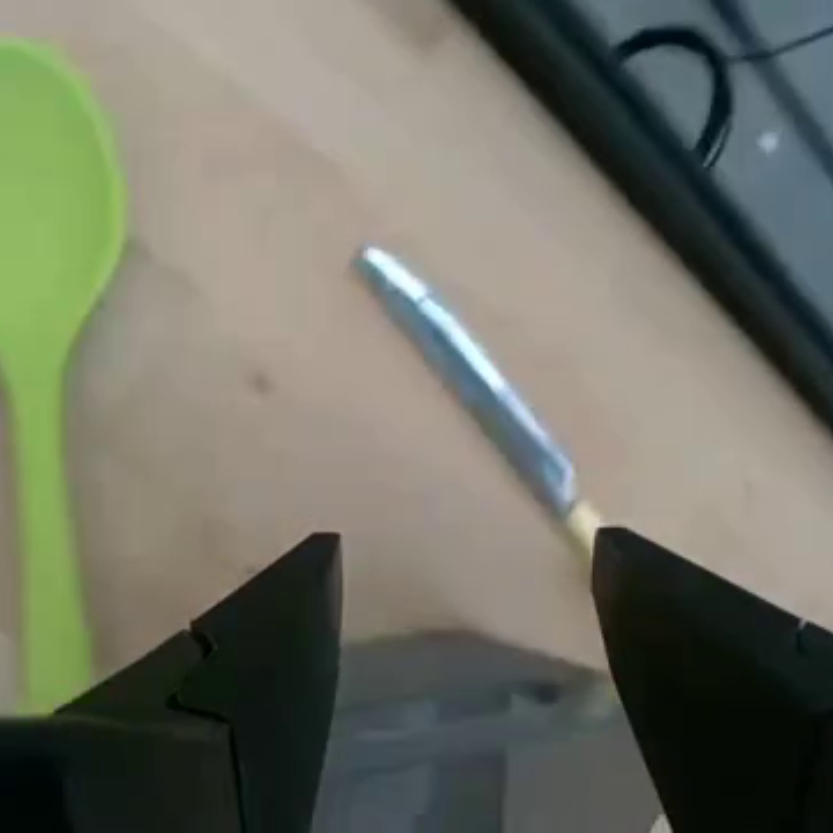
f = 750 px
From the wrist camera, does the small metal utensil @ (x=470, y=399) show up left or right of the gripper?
right

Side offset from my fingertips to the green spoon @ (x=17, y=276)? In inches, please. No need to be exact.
left by 4 inches

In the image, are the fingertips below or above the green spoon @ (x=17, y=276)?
below

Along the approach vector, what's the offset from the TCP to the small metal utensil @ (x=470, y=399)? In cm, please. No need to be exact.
approx. 13 centimeters

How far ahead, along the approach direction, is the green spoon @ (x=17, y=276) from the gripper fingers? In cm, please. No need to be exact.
approx. 7 centimeters

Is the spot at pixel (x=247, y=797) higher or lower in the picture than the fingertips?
lower

